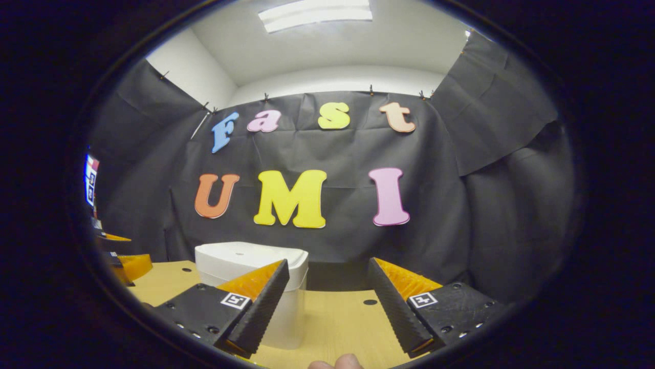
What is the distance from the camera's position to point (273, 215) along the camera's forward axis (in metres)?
0.737

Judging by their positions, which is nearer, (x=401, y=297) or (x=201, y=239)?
(x=401, y=297)

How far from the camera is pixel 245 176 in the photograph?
0.811m

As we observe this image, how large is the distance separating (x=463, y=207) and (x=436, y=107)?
70.6 cm

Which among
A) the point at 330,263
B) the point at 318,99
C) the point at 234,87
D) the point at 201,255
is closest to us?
the point at 201,255

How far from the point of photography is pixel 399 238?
64.1cm

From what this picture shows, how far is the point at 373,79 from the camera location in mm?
1483

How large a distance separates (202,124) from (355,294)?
5.839ft

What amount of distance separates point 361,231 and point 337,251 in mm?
142

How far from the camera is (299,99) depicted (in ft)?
3.203

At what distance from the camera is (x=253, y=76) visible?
5.559 feet

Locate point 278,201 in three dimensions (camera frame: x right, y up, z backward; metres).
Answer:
(-0.246, -0.061, -0.752)

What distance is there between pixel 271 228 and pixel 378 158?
64.7 centimetres

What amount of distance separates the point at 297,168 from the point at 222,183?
46.6 centimetres

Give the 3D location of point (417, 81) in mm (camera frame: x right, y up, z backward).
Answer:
(1144, 1596, -1431)

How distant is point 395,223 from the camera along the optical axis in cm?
65.1

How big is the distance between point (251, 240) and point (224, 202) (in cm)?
29.0

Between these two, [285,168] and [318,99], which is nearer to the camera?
[285,168]

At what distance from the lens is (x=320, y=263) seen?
0.640 meters

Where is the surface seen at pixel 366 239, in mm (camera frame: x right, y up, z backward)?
(153, -239, -652)

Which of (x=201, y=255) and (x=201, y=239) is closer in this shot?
(x=201, y=255)

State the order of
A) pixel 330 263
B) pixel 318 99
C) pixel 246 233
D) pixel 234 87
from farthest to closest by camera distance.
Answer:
pixel 234 87
pixel 318 99
pixel 246 233
pixel 330 263

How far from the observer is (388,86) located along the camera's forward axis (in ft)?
4.645
